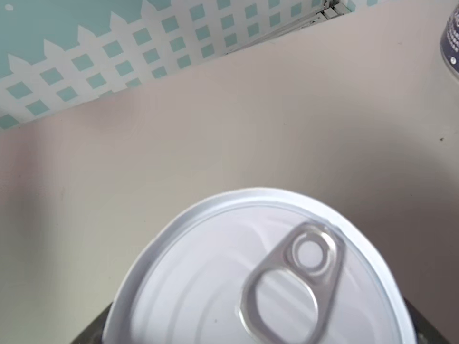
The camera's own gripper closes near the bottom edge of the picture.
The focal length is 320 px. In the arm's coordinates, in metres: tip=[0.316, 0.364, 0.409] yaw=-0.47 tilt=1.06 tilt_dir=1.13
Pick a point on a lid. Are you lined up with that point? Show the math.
Lid: pixel (259, 336)
Where the gripper would land, going straight down: (256, 321)
Error right in the image ≈ 0.002 m
Error up in the image ≈ -0.004 m
Image right, in the arm's axes = (cos(yaw), sin(yaw)) = (cos(-0.47), sin(-0.47)) = (0.892, -0.453)
Image up, in the arm's axes = (-sin(yaw), cos(yaw)) = (0.453, 0.892)
Move = error right × image right + error up × image up = 0.002 × (0.892, -0.453) + (-0.004) × (0.453, 0.892) = (0.000, -0.004) m
Target = tip + move = (0.316, 0.364) + (0.000, -0.004) = (0.316, 0.360) m
Length of the move = √(0.000² + (-0.004)²) = 0.004 m
Lined up (within 0.02 m)? 0.004 < 0.02, so yes
